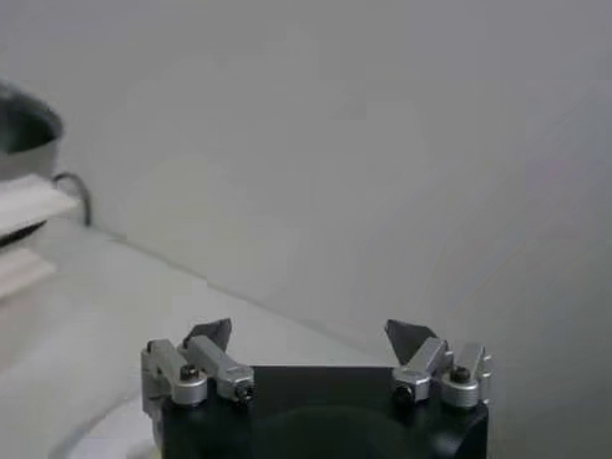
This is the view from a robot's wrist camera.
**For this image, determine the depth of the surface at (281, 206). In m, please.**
0.560

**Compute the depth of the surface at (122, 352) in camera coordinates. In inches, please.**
16.4

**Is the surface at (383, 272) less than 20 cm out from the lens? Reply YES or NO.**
NO

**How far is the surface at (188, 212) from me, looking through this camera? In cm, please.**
61.5

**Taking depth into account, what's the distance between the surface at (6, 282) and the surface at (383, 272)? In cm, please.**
40.8

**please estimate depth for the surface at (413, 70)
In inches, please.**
17.9

